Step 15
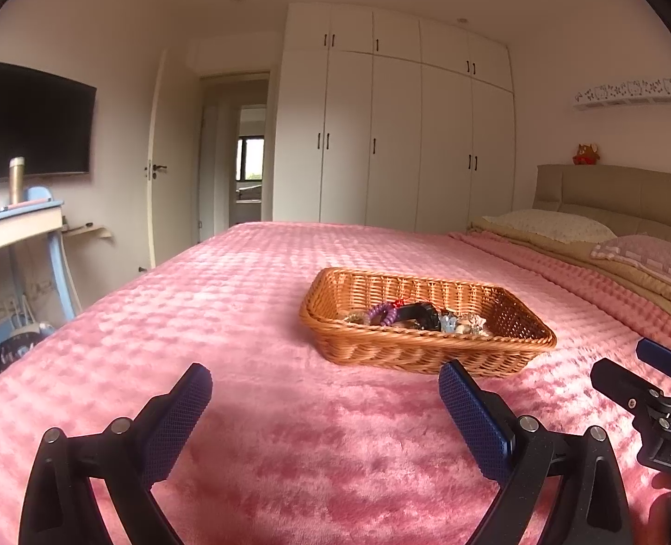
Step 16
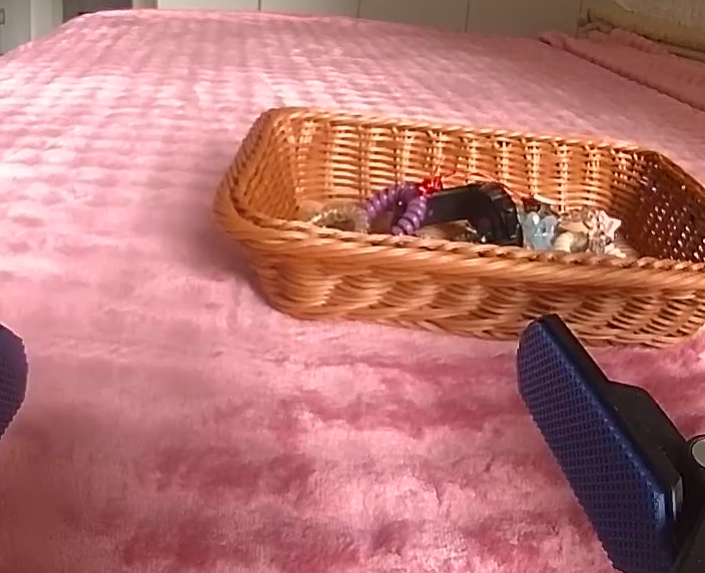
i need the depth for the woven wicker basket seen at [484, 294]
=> 0.9 feet
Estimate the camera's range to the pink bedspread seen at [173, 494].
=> 0.6 feet
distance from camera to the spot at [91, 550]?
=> 0.6 feet
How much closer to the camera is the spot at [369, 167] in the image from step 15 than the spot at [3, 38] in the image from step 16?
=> 3.7 feet
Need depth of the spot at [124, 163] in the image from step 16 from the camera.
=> 1.4 feet
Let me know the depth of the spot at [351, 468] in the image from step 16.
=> 0.7 feet
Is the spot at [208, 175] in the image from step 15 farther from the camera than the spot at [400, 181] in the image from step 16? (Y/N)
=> Y
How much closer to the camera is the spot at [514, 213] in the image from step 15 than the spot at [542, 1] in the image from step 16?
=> 2.3 feet
